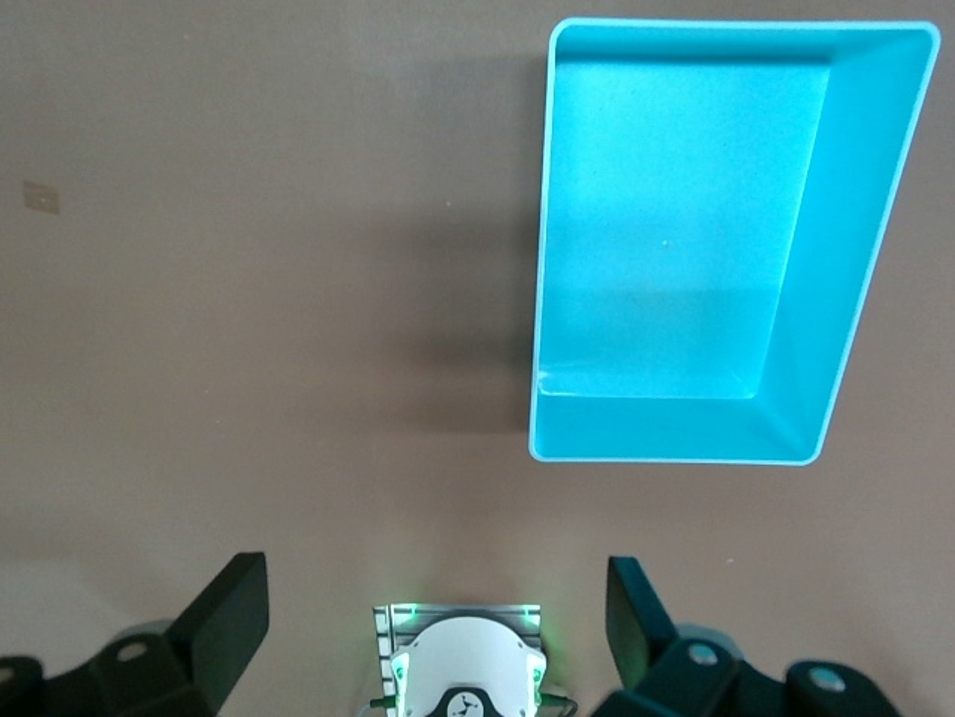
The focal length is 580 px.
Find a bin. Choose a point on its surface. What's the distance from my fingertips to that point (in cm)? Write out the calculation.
Where the fingertips would meet: pixel (443, 571), depth ≈ 16.4 cm
Bin: pixel (873, 254), depth ≈ 40.3 cm
Forward = object depth - fingertip depth = 40.3 - 16.4 = 23.9 cm
Right of the fingertips ≈ 28.7 cm
Down from the fingertips ≈ -13.5 cm
Total distance = sqrt(forward^2 + right^2 + down^2) = sqrt(23.9^2 + 28.7^2 + (-13.5)^2) = 39.7 cm
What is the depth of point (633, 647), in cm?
12.2
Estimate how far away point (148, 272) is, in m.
0.521
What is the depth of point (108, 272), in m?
0.521
